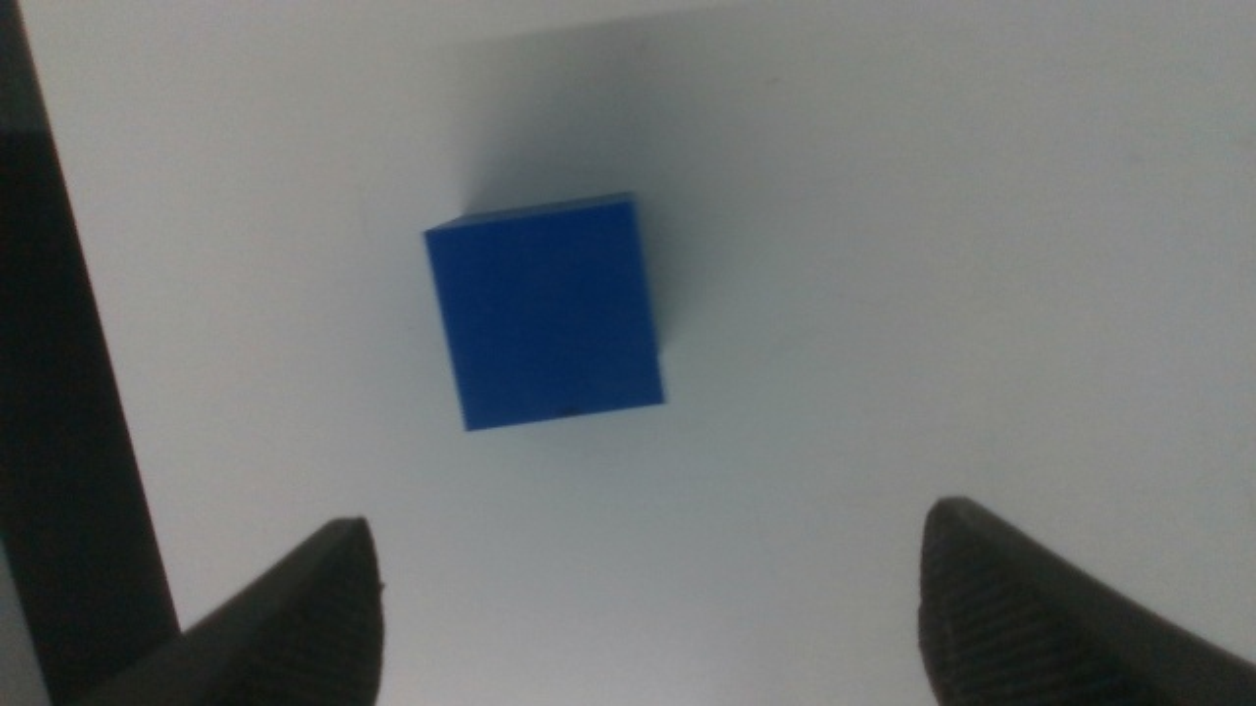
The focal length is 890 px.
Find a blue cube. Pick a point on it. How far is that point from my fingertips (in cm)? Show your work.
Where the fingertips would meet: pixel (656, 583), depth ~ 11.9 cm
Blue cube: pixel (538, 271), depth ~ 20.3 cm
Ahead = object depth - fingertip depth = 20.3 - 11.9 = 8.4 cm
Right of the fingertips ~ -2.4 cm
Down from the fingertips ~ -4.9 cm
Distance = sqrt(ahead**2 + right**2 + down**2) = sqrt(8.4**2 + (-2.4)**2 + (-4.9)**2) = 10.0 cm
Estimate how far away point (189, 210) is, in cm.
25.2
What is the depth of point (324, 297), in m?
0.256
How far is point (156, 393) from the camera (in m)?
0.262
